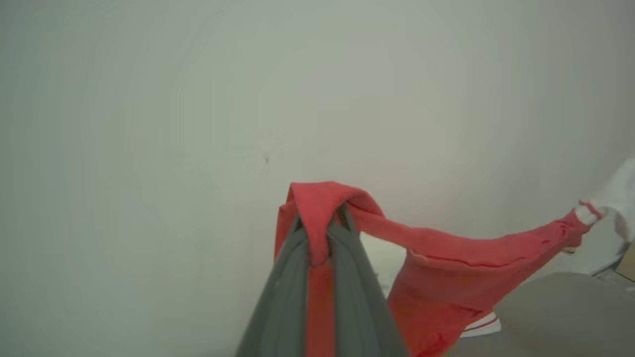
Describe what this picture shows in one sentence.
A gripper holds up a piece of red fabric in front of a pale wall, with the fabric stretched out toward a blurry white shape at the right.

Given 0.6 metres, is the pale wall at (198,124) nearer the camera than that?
Yes.

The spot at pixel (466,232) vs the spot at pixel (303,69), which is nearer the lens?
The spot at pixel (303,69).

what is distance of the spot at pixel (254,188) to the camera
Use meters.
0.305 metres.

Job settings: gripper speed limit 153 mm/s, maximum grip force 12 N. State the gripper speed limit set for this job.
153 mm/s

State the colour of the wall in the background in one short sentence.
The wall is a pale greyish white.

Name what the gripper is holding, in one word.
Fabric

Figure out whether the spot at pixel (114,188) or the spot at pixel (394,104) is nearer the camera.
The spot at pixel (114,188).

